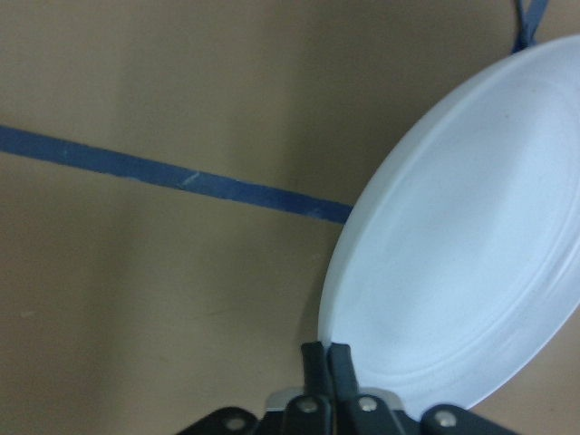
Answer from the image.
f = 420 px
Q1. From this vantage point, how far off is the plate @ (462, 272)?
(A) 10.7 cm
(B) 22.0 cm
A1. (B) 22.0 cm

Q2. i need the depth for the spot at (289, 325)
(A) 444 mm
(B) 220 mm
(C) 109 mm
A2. (B) 220 mm

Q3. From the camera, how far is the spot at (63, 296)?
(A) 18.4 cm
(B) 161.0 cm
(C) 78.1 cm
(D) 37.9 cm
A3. (A) 18.4 cm

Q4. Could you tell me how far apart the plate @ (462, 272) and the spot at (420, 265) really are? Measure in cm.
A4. 2.5 cm.

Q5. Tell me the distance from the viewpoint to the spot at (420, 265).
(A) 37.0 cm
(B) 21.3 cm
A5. (B) 21.3 cm

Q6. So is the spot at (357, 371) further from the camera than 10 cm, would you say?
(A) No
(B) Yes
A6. (B) Yes

